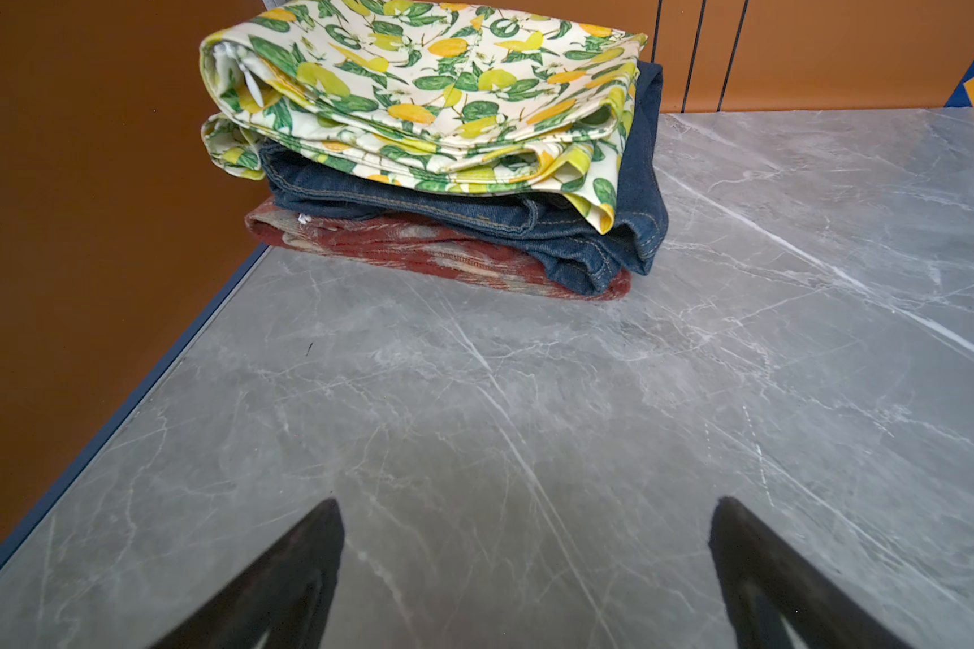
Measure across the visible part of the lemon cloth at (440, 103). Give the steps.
Physical span ≈ 19.8 cm
Edges: (201, 66), (628, 132)
Apparent span = sqrt((628 - 201)^2 + (132 - 66)^2) = 432 px
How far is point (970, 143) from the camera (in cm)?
29.3
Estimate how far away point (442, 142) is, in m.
0.179
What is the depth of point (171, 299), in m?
0.247
